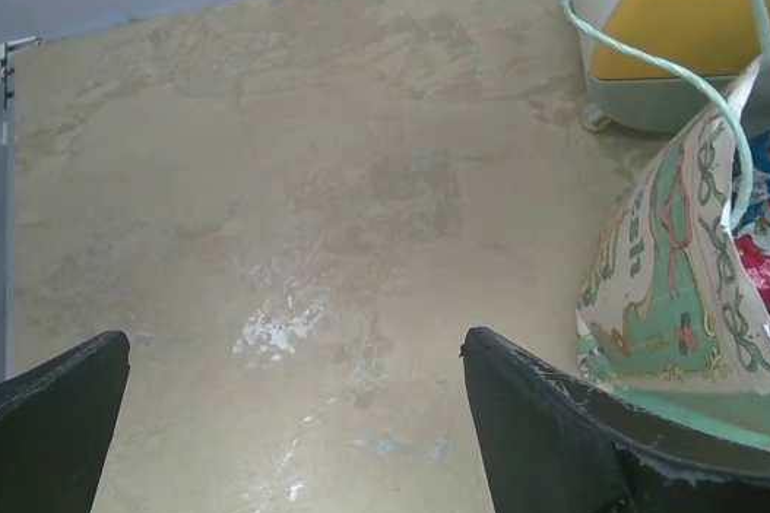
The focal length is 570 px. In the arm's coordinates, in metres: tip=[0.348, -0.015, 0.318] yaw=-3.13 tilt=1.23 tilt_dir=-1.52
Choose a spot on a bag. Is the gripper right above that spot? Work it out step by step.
Bag: pixel (674, 320)
Spot straight below the gripper: (361, 432)
Error right in the image ≈ 0.154 m
Error up in the image ≈ 0.032 m
Image right, in the arm's axes = (cos(yaw), sin(yaw)) = (cos(-3.13), sin(-3.13)) = (-1.000, -0.012)
Image up, in the arm's axes = (-sin(yaw), cos(yaw)) = (0.012, -1.000)
Move = error right × image right + error up × image up = 0.154 × (-1.000, -0.012) + 0.032 × (0.012, -1.000) = (-0.154, -0.034) m
Goal = tip + move = (0.348, -0.015) + (-0.154, -0.034) = (0.194, -0.049) m
Length of the move = √((-0.154)² + (-0.034)²) = 0.158 m
Lined up (within 0.02 m)? 0.158 ≥ 0.02, so no
